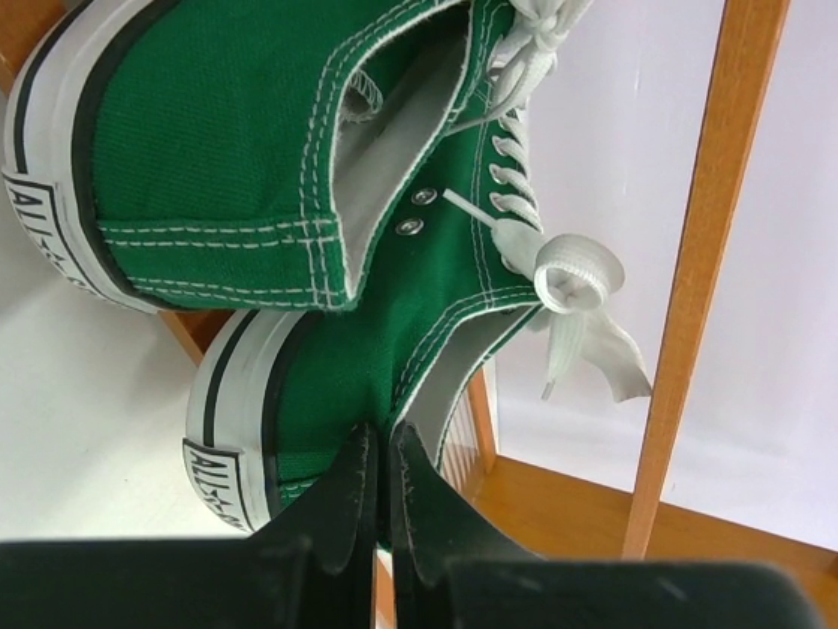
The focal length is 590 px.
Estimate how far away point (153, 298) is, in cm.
12.6
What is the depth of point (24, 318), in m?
0.16
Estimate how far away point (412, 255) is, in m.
0.15
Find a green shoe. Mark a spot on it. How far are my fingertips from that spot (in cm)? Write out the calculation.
Where the fingertips would meet: pixel (383, 435), depth ≈ 14.9 cm
Green shoe: pixel (288, 381), depth ≈ 14.3 cm
Ahead = object depth − fingertip depth = 14.3 − 14.9 = -0.6 cm
Right of the fingertips ≈ -2.3 cm
Down from the fingertips ≈ -1.4 cm
Straight-line distance = √(ahead² + right² + down²) = √((-0.6)² + (-2.3)² + (-1.4)²) = 2.8 cm
